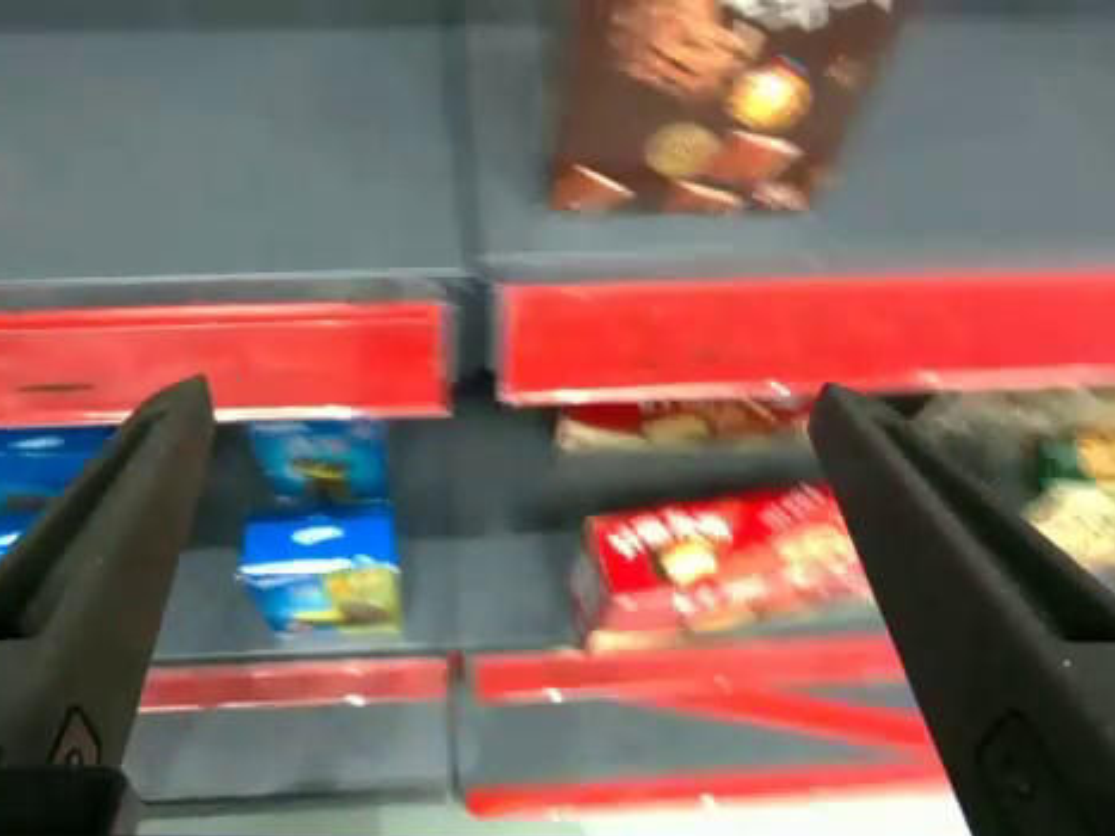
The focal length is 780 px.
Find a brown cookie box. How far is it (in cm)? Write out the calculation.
Pixel: (717, 84)
Edge pixels: (562, 107), (858, 107)
Apparent size = 858 − 562 = 296 px
True size ≈ 8.9 cm
Depth = focal length × true size ÷ apparent size = 780 × 8.9 ÷ 296 = 23.5 cm
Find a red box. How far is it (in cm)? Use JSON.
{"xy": [695, 569], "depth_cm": 53.2}
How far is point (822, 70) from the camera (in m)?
0.221
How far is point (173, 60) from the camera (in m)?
0.317
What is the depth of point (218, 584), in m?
0.615
